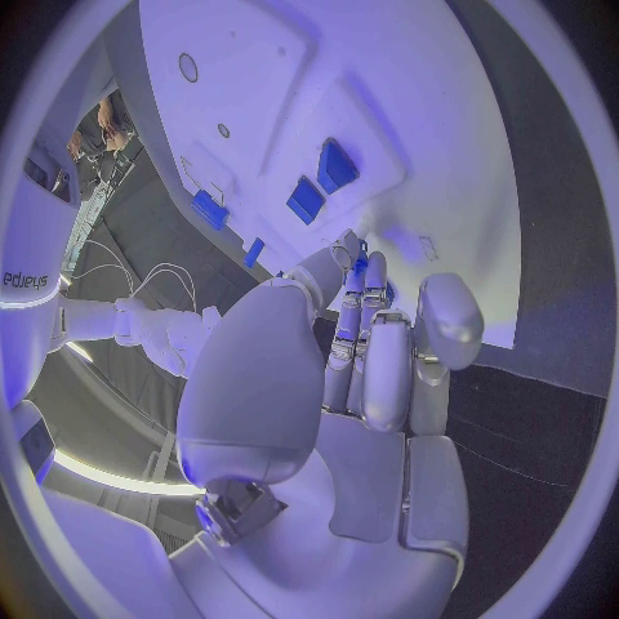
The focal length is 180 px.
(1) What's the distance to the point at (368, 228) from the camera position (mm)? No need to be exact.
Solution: Close to 125 mm.
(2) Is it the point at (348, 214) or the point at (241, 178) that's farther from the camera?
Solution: I'd go with the point at (241, 178).
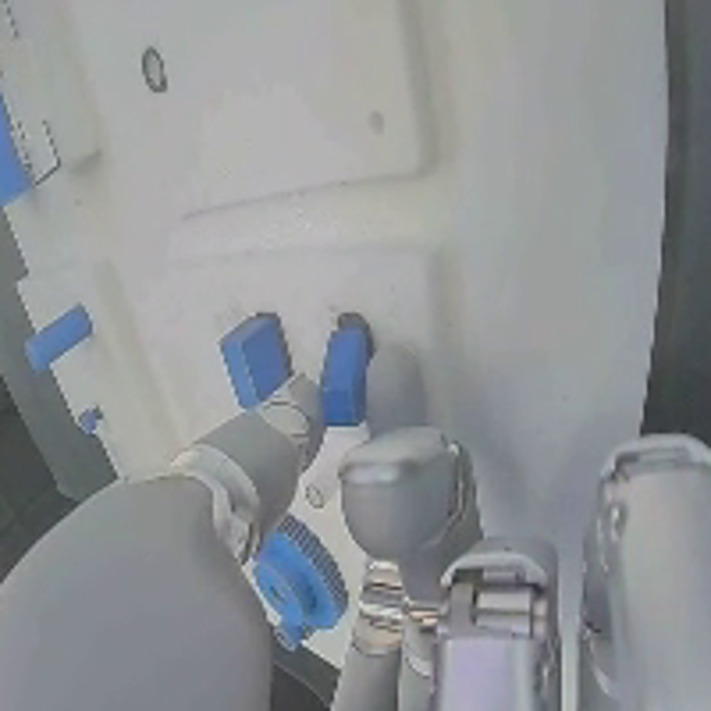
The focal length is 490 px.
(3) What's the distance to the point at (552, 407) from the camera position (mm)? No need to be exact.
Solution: Close to 116 mm.
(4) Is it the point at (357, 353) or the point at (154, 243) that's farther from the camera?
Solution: I'd go with the point at (154, 243).
